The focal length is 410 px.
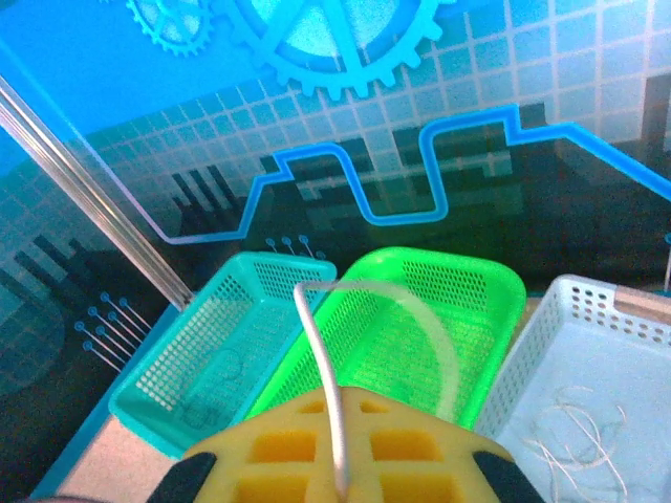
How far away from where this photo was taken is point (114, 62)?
582 millimetres

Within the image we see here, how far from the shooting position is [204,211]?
0.755m

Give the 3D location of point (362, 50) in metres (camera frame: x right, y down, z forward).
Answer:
(0.028, -0.231, 0.460)

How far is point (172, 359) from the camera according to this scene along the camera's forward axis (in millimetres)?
705

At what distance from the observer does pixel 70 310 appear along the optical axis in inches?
30.51

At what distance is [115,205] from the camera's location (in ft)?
2.714

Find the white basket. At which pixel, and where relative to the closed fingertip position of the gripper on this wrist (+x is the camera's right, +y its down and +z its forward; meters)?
[619, 325], offset (0.343, 0.051, 0.403)

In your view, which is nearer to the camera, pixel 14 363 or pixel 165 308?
pixel 14 363

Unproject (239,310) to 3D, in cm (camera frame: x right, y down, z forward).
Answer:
(-19.1, 10.8, 80.3)

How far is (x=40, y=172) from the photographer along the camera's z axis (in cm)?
73.9

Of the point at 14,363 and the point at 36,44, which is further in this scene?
the point at 14,363

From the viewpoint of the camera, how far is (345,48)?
0.464m

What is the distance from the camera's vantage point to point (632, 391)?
46.3cm

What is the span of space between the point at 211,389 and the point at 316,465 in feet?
2.318

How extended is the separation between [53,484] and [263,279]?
50.2cm

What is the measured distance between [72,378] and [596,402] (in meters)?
0.860

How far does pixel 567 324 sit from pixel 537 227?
0.444ft

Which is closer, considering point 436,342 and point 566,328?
point 566,328
